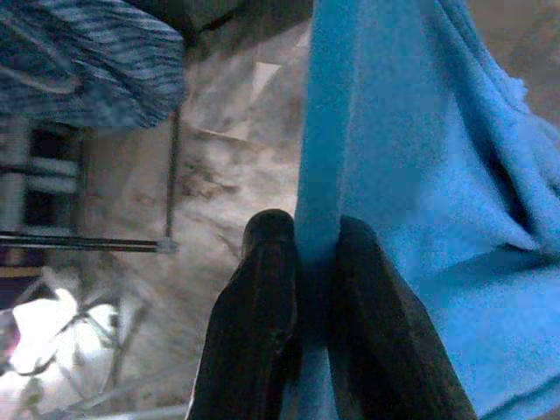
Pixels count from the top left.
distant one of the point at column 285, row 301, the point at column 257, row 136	the point at column 257, row 136
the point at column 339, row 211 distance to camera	3.0 inches
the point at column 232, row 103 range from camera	45.3 inches
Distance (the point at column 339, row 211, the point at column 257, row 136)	40.0 inches
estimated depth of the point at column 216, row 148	46.0 inches
